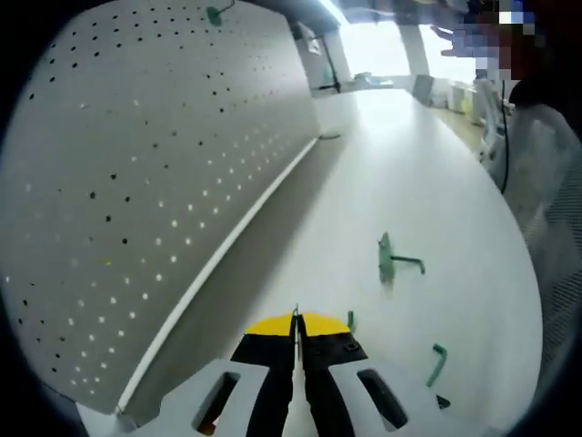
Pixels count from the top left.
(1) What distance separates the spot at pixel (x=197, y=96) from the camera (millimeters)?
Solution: 165mm
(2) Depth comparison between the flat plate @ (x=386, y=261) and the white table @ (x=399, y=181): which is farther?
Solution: The white table
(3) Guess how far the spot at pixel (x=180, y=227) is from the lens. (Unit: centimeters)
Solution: 18cm
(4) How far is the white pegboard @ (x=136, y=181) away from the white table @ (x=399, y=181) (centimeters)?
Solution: 31cm
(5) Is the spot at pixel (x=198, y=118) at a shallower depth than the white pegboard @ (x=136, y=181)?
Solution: No
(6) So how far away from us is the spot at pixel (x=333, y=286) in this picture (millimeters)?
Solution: 159mm
